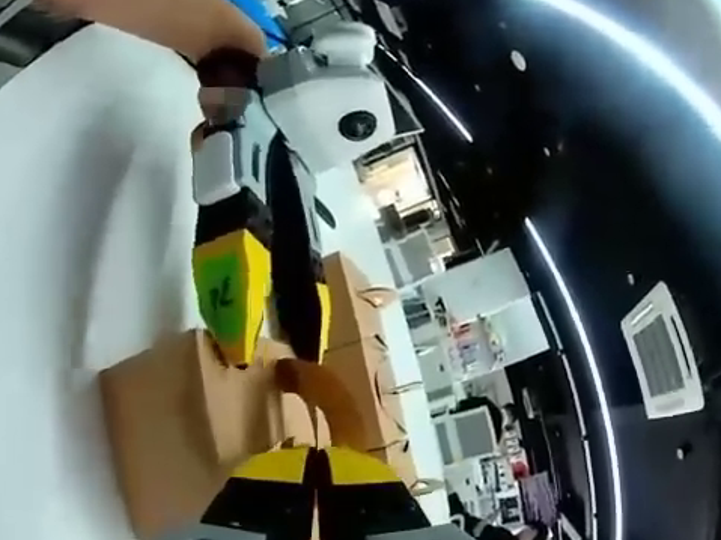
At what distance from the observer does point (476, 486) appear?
244.3 cm

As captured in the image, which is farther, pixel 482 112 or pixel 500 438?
pixel 482 112

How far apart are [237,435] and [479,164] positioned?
5.197 metres

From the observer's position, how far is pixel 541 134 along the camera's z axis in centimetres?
272.1

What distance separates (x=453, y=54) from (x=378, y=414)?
4595 millimetres

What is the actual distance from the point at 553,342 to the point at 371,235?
14.820 feet

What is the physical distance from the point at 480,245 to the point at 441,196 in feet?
3.312

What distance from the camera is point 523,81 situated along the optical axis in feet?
8.210

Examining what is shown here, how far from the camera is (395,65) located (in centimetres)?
485.6

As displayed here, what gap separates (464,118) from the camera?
4.259 meters

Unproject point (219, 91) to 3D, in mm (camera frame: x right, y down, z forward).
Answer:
(-73, -101, 142)

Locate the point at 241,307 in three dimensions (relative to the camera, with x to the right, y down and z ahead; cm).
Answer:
(-4.3, 1.3, 10.9)

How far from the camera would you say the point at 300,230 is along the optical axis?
0.190 m

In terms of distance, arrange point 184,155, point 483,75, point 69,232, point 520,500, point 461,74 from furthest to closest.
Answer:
point 461,74
point 483,75
point 520,500
point 184,155
point 69,232

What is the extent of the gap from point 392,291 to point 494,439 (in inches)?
96.90

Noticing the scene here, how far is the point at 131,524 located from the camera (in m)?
0.087

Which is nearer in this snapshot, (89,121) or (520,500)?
(89,121)

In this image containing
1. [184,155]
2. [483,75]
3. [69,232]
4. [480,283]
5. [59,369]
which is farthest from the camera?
[480,283]

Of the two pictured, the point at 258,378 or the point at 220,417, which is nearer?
the point at 220,417

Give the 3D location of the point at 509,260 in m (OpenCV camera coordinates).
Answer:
(2.397, -0.184, 4.716)

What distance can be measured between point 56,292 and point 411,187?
524.4cm

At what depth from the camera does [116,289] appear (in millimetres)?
147

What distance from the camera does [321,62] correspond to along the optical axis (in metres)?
0.158
